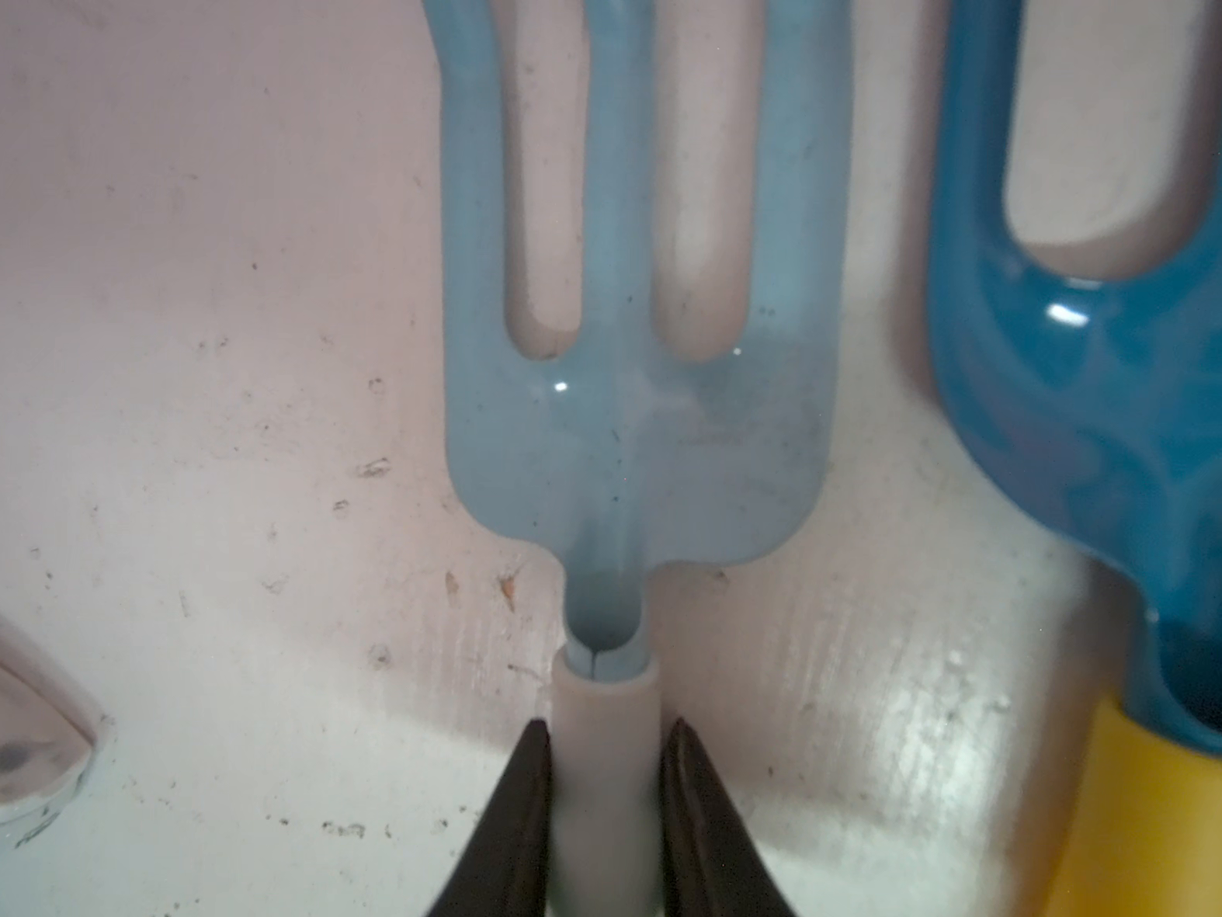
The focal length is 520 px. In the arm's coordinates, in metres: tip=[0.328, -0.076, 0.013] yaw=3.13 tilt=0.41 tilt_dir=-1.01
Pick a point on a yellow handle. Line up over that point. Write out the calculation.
Yellow handle: pixel (1178, 817)
Spot straight below the gripper: (603, 753)
Gap right in the picture ≈ 0.077 m
Gap up in the picture ≈ 0.012 m, after correcting for the viewing angle (in raw pixels, the point is below the landing spot)
Picture right, in the arm's axes = (cos(yaw), sin(yaw)) = (cos(3.13), sin(3.13)) = (-1.000, 0.012)
Picture up, in the arm's axes = (-sin(yaw), cos(yaw)) = (-0.012, -1.000)
Move = gap right × picture right + gap up × picture up = 0.077 × (-1.000, 0.012) + 0.012 × (-0.012, -1.000) = (-0.077, -0.011) m
New position = tip + move = (0.328, -0.076) + (-0.077, -0.011) = (0.251, -0.087) m
Length of the move = √((-0.077)² + (-0.011)²) = 0.078 m
Lined up to begin with (within 0.02 m)? 0.078 ≥ 0.02, so no
